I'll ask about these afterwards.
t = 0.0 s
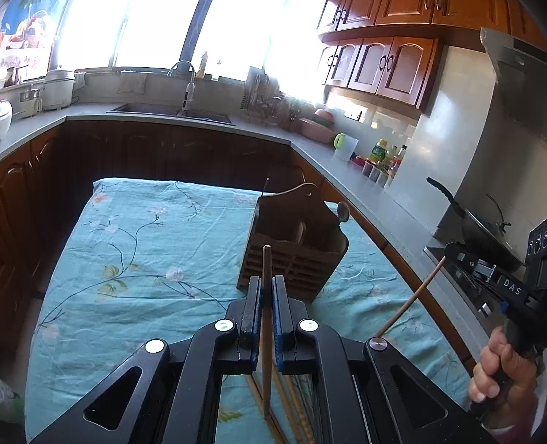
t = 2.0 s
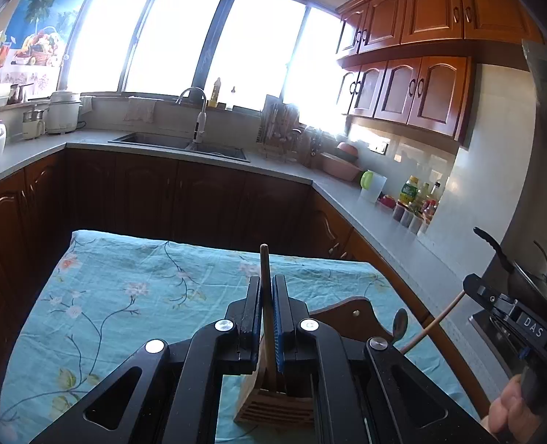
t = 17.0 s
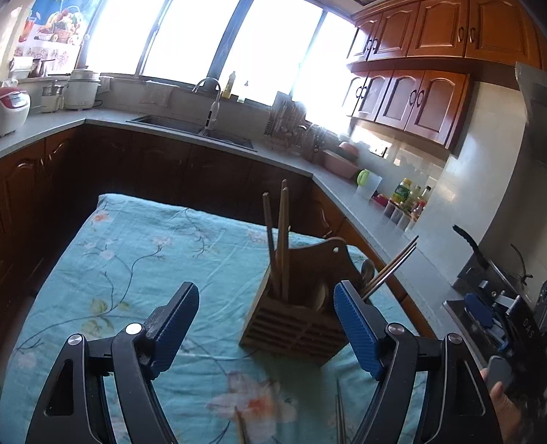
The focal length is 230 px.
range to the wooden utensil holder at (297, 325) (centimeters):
26.0
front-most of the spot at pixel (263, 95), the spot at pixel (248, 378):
spot at pixel (248, 378)
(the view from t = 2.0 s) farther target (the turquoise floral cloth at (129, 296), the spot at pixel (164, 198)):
spot at pixel (164, 198)
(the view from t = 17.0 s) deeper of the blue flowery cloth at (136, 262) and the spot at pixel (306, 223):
spot at pixel (306, 223)
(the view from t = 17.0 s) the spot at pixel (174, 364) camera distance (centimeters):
22.5
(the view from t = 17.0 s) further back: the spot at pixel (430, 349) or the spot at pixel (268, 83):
spot at pixel (268, 83)
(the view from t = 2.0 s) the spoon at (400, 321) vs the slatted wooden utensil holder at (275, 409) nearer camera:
slatted wooden utensil holder
